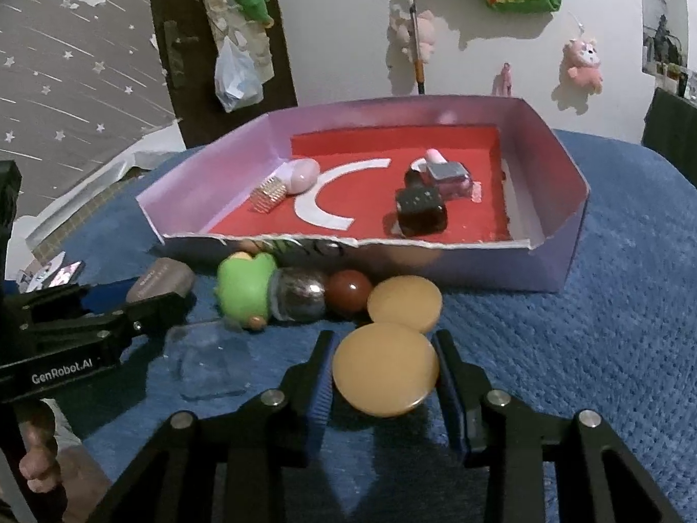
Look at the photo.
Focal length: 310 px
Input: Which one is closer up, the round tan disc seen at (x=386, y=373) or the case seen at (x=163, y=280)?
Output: The round tan disc.
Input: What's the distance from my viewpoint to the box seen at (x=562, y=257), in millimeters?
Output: 147 millimeters.
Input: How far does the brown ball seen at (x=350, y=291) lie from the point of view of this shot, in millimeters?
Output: 165 millimeters.
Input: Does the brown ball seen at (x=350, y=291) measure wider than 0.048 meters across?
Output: No.
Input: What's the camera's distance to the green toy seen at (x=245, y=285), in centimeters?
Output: 16 centimeters.
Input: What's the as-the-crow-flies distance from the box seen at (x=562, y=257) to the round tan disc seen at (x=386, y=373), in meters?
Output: 0.11 meters.
